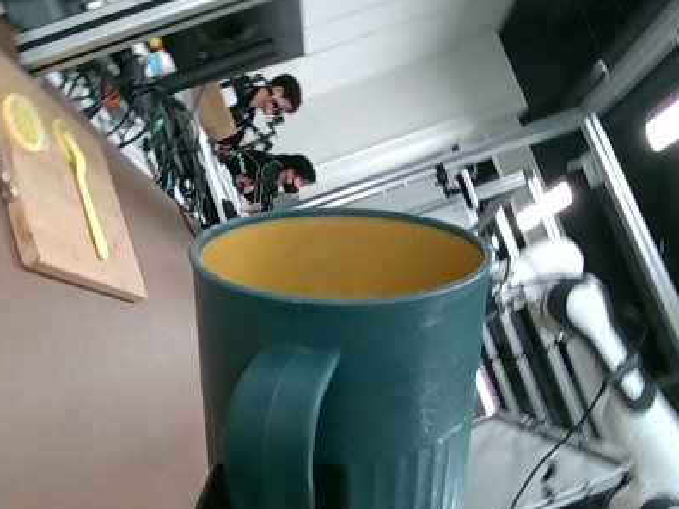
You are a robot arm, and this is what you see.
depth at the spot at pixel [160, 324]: 100.8 cm
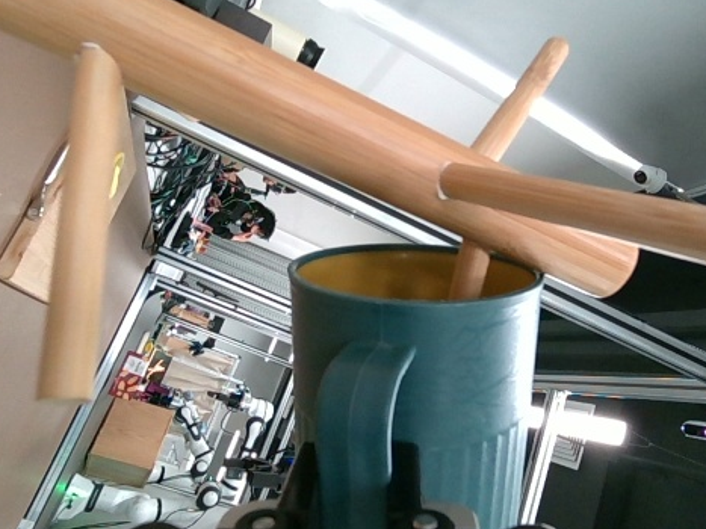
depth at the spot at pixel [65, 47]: 13.7 cm
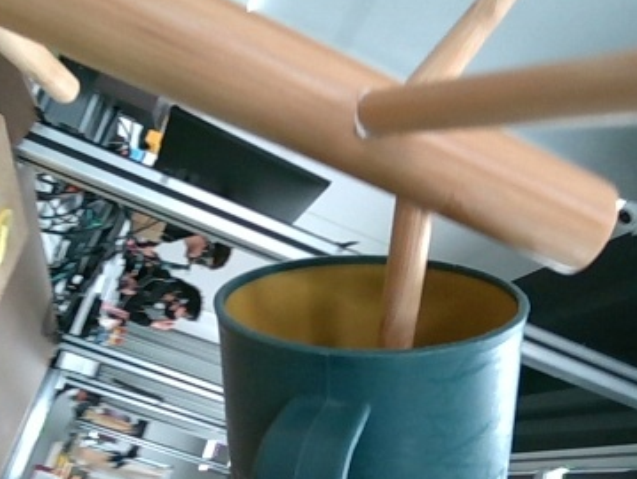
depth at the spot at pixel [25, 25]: 13.9 cm
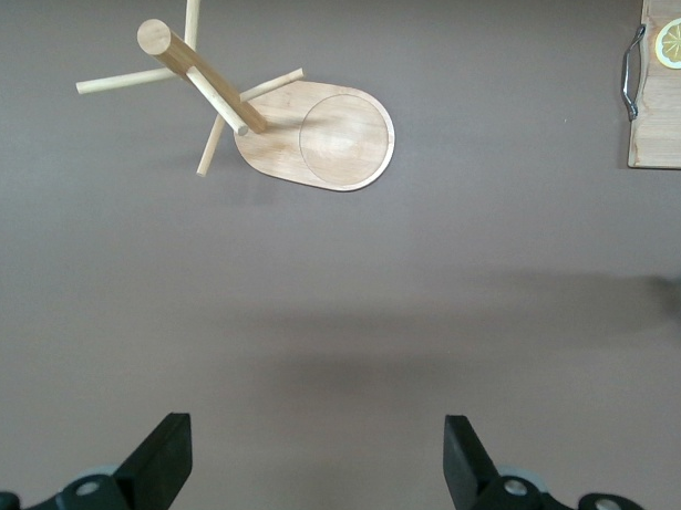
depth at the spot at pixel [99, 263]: 62.0 cm
